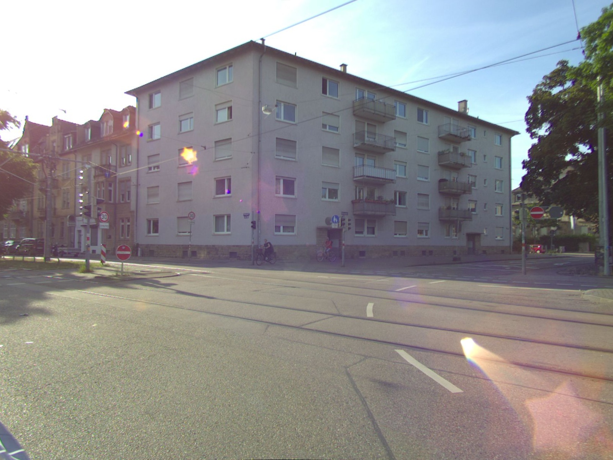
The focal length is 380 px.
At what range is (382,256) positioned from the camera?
35971 millimetres

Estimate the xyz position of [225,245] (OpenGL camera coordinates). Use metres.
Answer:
(-6.23, -1.16, -29.14)

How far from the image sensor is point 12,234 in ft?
173

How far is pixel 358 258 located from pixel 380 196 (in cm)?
618

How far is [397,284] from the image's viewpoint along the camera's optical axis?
12.9m

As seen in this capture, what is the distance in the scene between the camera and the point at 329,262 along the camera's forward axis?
2885 cm

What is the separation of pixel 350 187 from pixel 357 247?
5.18 m

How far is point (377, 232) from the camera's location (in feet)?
117

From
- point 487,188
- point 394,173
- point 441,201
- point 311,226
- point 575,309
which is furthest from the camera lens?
point 487,188

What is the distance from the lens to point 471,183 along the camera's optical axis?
42766 mm

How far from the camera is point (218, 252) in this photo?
29.5 metres

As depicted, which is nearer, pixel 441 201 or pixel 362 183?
pixel 362 183

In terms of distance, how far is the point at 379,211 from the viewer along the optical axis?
1335 inches

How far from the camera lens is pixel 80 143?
43.2 m

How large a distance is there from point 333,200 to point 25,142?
1796 inches

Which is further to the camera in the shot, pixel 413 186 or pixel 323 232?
pixel 413 186

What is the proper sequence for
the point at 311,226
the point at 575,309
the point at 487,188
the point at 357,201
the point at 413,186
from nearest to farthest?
the point at 575,309
the point at 311,226
the point at 357,201
the point at 413,186
the point at 487,188

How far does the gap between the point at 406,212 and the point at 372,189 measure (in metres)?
4.89

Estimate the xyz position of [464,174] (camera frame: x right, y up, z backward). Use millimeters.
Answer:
(18025, 6136, -44490)

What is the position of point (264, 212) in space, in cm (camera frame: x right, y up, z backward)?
(-318, 127, -2844)

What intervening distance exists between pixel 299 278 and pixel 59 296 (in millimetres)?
8035

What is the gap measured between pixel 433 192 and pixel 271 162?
19998 millimetres

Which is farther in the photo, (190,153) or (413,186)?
(413,186)
